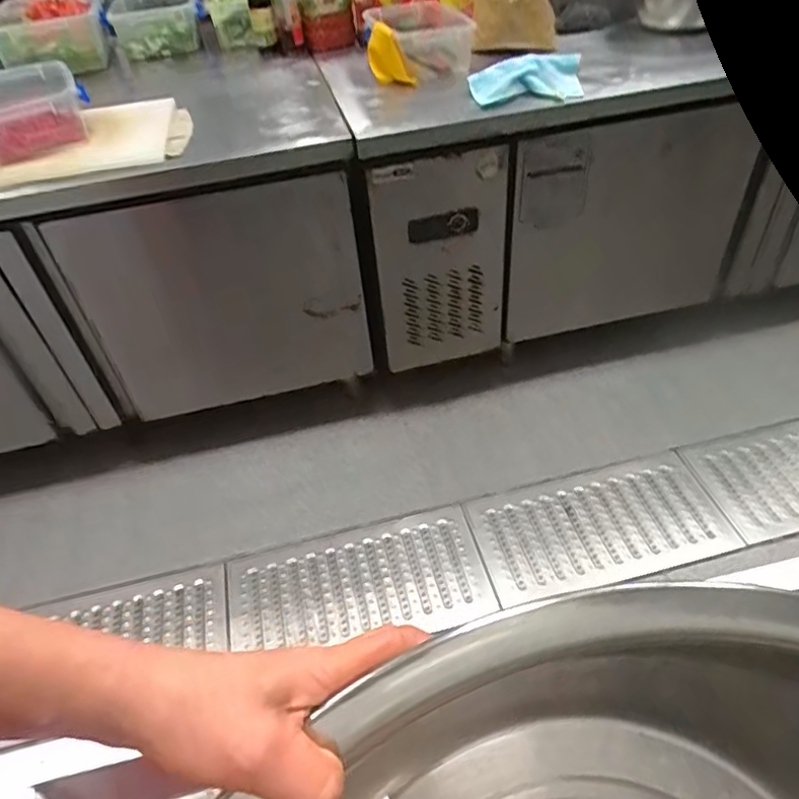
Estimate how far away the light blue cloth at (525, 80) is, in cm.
125.2
